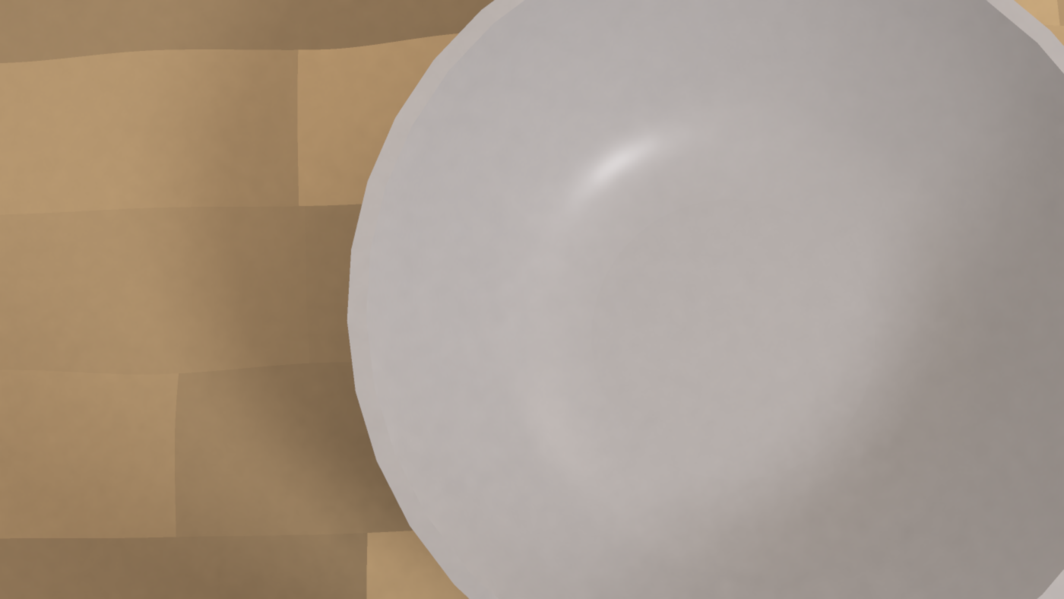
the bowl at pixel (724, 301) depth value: 32cm
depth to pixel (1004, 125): 30cm
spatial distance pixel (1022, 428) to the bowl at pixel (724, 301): 6cm
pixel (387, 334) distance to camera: 28cm
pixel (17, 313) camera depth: 32cm
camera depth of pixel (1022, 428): 30cm
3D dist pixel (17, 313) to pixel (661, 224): 12cm
